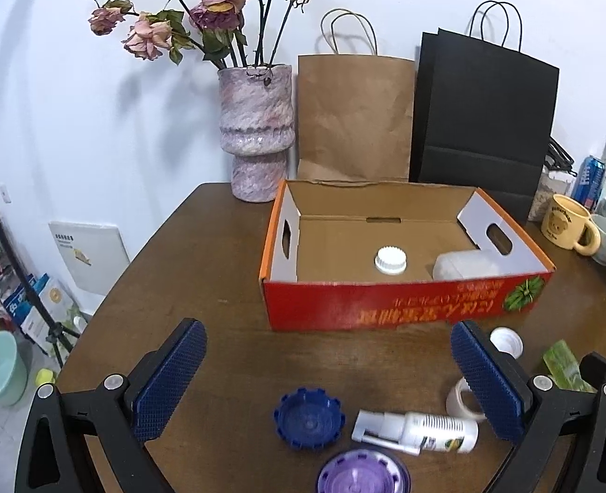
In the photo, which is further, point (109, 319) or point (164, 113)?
point (164, 113)

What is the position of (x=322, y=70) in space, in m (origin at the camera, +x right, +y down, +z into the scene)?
(0.027, -0.295, 0.422)

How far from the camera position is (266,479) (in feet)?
0.532

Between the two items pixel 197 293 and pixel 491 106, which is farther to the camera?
pixel 491 106

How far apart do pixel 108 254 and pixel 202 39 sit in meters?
0.743

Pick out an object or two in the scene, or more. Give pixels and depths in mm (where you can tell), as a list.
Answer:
- red cardboard box (405,308): 258 mm
- blue cap (308,417): 199 mm
- purple cap (362,487)
- white ribbed cap (390,260): 348 mm
- white plastic container (466,264): 297 mm
- black bag (484,120): 368 mm

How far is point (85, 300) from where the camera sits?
99.5 centimetres

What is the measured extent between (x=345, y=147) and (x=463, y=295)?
324 millimetres

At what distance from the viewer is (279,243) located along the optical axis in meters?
0.310

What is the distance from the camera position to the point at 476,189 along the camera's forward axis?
41.2cm

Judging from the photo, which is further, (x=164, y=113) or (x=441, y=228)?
(x=164, y=113)

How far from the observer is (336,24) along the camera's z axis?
0.401 meters

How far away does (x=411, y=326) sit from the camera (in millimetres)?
281

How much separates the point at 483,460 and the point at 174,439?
9.93 inches

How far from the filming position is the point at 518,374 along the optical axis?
61 mm

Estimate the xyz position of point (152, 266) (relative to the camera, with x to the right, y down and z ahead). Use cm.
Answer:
(-21.1, 3.0, 36.5)

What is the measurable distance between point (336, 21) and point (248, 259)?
0.432m

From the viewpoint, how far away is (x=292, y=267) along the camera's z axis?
33.9 centimetres
